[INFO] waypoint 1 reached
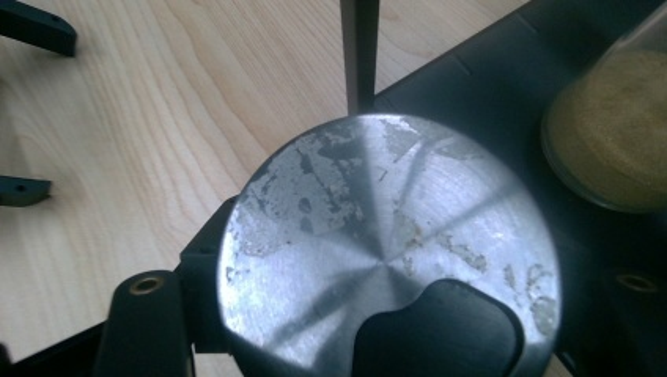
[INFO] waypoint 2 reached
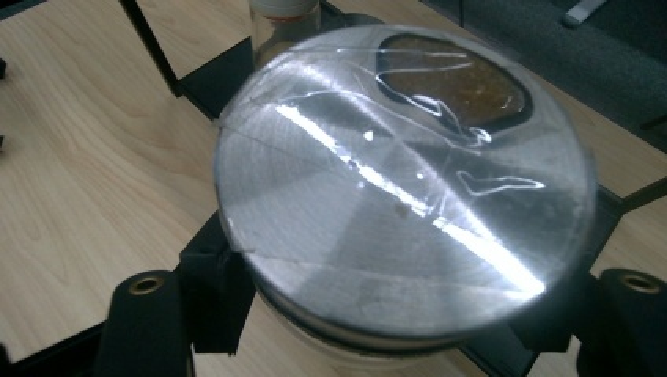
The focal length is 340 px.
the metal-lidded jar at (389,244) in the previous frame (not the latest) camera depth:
6.9 cm
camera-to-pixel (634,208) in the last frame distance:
32.3 cm
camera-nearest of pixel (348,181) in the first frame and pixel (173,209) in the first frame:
Pixel (348,181) in the first frame
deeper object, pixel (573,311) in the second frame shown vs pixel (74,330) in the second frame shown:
Pixel (74,330) in the second frame shown
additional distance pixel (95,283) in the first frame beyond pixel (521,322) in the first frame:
14.8 cm
